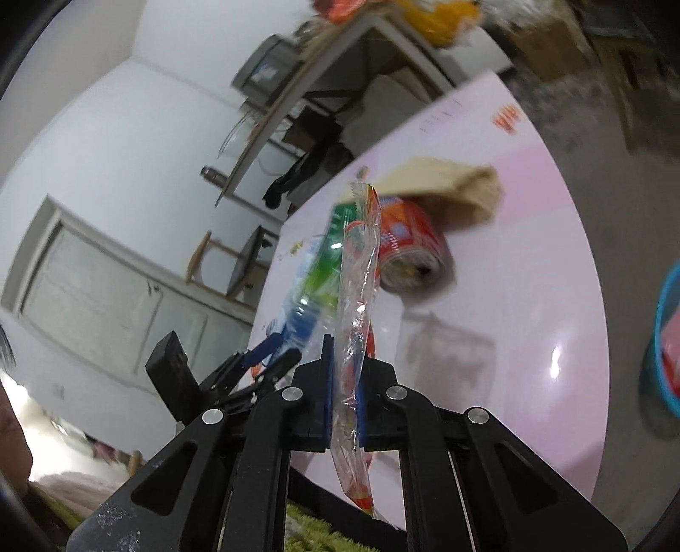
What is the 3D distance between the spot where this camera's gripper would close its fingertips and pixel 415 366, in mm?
96

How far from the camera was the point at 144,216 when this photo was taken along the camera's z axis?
4.367 feet

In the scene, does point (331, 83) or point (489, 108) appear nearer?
point (489, 108)

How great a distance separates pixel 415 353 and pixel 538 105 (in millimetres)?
1206

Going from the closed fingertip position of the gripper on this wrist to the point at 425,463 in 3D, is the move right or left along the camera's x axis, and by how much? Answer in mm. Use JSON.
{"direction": "right", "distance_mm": 17}

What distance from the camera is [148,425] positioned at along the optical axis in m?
1.210

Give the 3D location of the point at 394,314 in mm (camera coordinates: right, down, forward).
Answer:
(45, 34, 249)

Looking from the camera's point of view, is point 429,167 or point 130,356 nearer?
point 429,167

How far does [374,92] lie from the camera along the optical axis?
1054 mm

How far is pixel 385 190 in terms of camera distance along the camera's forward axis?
0.742 feet

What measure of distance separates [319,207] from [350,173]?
0.114 m

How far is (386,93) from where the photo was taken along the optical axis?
3.431 ft

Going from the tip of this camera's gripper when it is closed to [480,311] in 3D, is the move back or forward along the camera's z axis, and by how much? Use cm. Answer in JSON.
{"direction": "forward", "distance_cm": 4.8}

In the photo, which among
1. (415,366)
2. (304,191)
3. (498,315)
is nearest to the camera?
(498,315)

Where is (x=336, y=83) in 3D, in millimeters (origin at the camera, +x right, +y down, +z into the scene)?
(-76, -1309, 1394)

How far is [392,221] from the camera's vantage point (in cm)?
20.4

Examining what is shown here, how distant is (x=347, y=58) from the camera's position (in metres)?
1.201

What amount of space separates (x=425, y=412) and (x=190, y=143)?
2.312 m

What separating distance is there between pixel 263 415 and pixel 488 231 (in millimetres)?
214

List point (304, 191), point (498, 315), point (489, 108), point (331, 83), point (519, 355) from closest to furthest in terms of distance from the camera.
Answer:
point (519, 355)
point (498, 315)
point (489, 108)
point (304, 191)
point (331, 83)

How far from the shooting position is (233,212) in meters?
1.742

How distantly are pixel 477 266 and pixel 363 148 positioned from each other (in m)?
1.138

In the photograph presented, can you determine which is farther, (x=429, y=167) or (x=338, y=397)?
(x=429, y=167)

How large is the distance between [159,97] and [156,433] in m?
2.753

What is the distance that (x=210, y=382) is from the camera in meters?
0.260

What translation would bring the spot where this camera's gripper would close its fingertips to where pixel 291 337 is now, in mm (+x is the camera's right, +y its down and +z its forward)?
(-66, 31, 165)

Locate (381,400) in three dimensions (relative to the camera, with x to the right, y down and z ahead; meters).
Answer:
(0.011, 0.039, 0.077)
